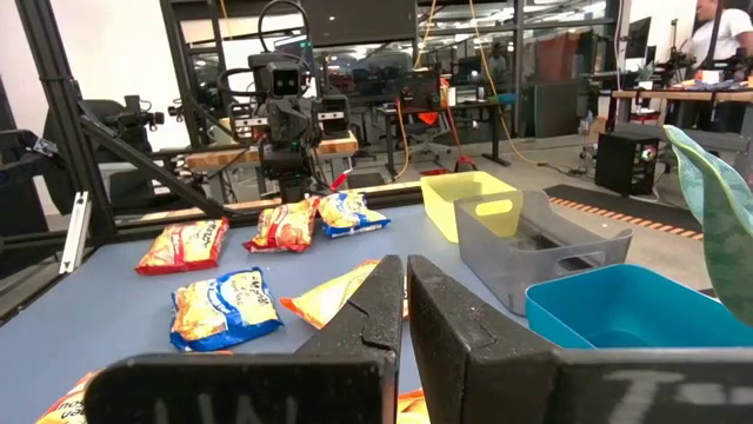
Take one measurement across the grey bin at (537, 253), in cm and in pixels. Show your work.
Actual span ≈ 18.7 cm
Edges: (464, 260), (631, 238)
Apparent span = √((631 - 464)² + (260 - 238)²) = 168 px
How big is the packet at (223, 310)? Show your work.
Actual span ≈ 10.4 cm
Edges: (172, 324), (271, 299)
Apparent span = √((271 - 172)² + (324 - 299)²) = 102 px
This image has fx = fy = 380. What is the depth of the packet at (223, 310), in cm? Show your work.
Depth = focal length × actual span / apparent span = 380 × 10.4 / 102 = 38.7 cm
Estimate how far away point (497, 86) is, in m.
4.37
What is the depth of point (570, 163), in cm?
376.7
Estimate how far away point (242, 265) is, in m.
0.58
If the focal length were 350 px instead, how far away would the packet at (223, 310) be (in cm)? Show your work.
Depth = focal length × actual span / apparent span = 350 × 10.4 / 102 = 35.7 cm
